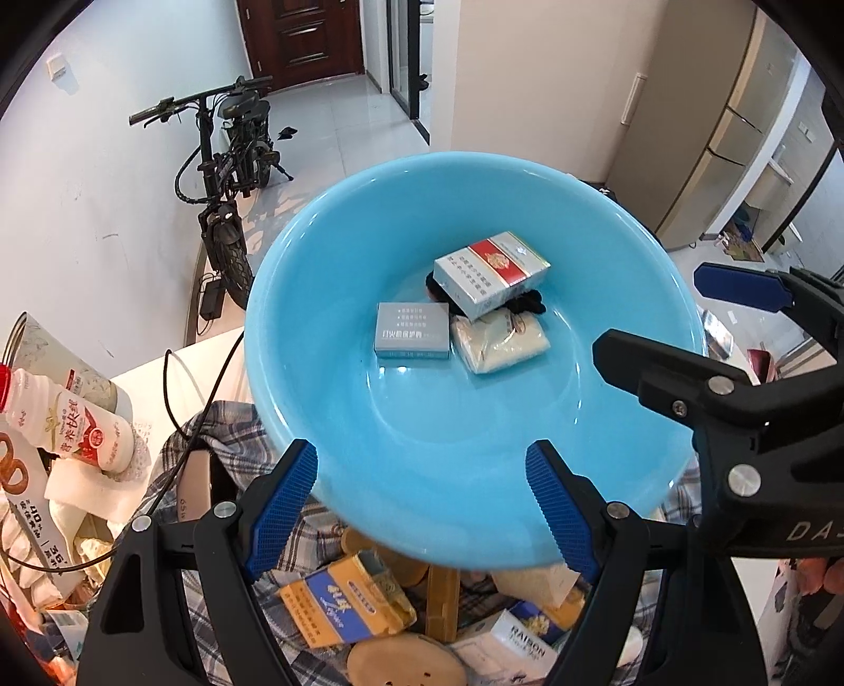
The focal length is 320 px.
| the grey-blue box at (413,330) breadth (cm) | 6.2 |
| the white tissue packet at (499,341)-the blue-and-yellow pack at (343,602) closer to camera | blue-and-yellow pack |
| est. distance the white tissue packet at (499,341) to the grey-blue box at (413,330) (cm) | 7.2 |
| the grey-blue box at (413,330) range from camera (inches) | 10.6 |
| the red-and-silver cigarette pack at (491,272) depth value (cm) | 24.8 |
